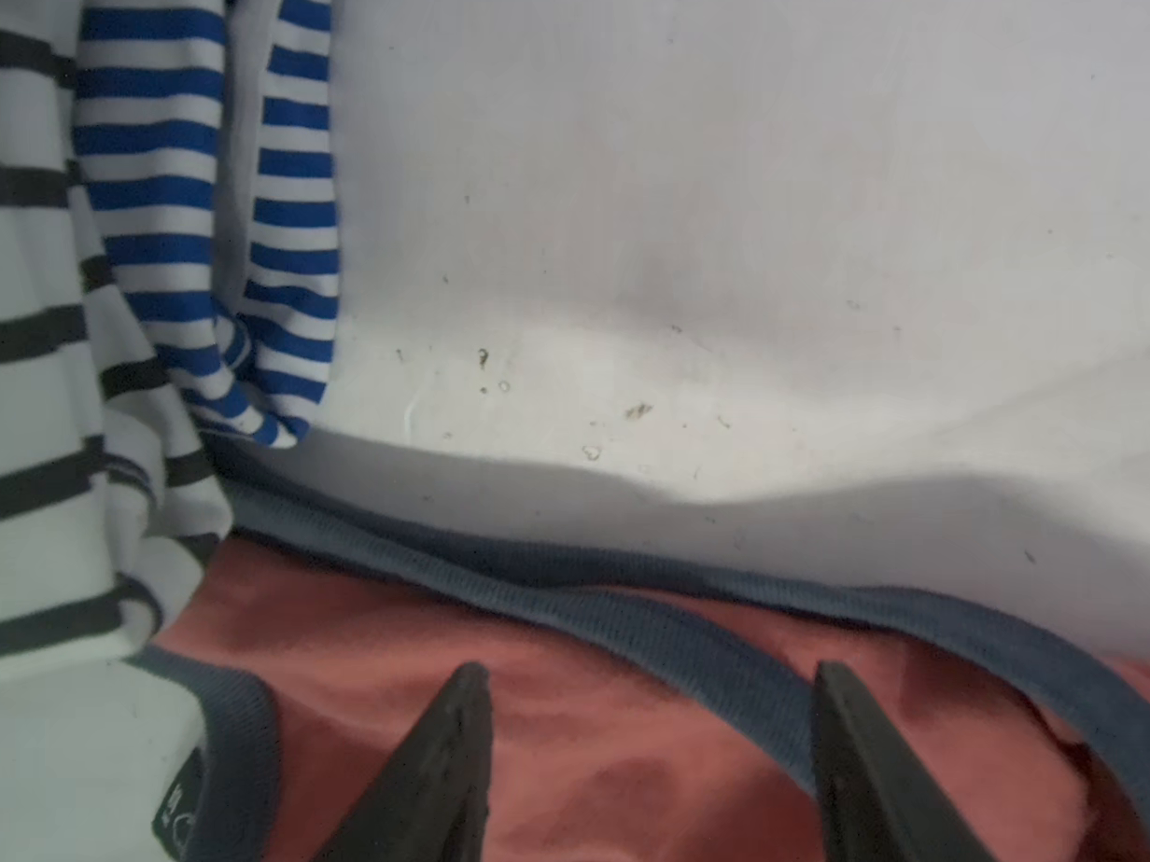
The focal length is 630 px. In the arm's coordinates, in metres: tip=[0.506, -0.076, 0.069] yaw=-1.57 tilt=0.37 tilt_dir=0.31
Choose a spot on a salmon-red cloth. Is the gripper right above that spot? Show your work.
Salmon-red cloth: pixel (645, 813)
Where the gripper would land: (678, 564)
Gap right in the picture ≈ -0.008 m
Gap up in the picture ≈ -0.054 m
Picture right, in the arm's axes = (cos(yaw), sin(yaw)) = (cos(-1.57), sin(-1.57)) = (0.001, -1.000)
Picture up, in the arm's axes = (-sin(yaw), cos(yaw)) = (1.000, 0.001)
Move = gap right × picture right + gap up × picture up = -0.008 × (0.001, -1.000) + (-0.054) × (1.000, 0.001) = (-0.054, 0.008) m
Goal = tip + move = (0.506, -0.076) + (-0.054, 0.008) = (0.452, -0.068) m
Distance to move = √((-0.054)² + 0.008²) = 0.055 m
Lined up (within 0.02 m)? 0.055 ≥ 0.02, so no
